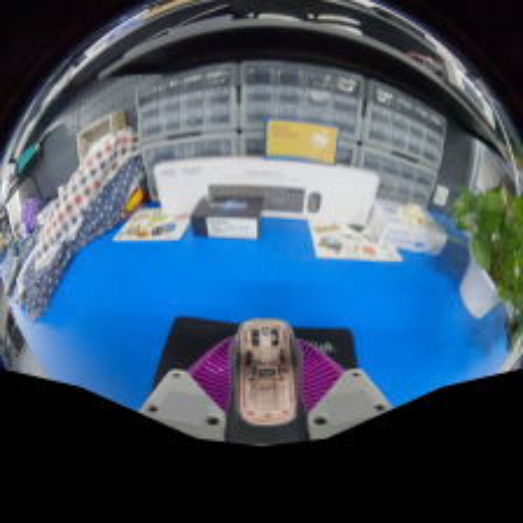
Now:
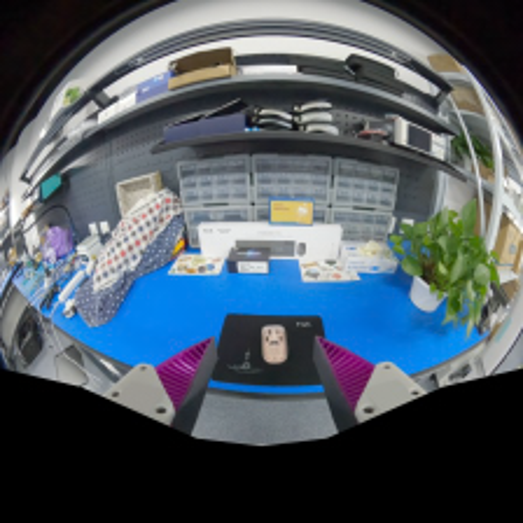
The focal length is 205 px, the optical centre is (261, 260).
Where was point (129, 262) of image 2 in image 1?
[68, 228]
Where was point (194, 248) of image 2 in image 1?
[156, 202]
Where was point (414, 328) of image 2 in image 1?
[467, 344]
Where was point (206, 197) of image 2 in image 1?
[171, 126]
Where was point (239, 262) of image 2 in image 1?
[210, 219]
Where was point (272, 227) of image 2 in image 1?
[267, 165]
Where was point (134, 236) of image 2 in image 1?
[74, 192]
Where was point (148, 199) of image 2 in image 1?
[101, 142]
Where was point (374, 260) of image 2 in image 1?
[421, 232]
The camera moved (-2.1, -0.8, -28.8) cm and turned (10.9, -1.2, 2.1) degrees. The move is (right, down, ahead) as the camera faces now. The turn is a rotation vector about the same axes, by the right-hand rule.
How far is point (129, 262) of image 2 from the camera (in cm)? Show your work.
Match in image 1: (68, 228)
Lens distortion: too large to triangulate
Depth ≈ 66.1 cm
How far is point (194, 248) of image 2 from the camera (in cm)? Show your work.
Match in image 1: (156, 202)
Lens distortion: too large to triangulate
Depth ≈ 88.6 cm
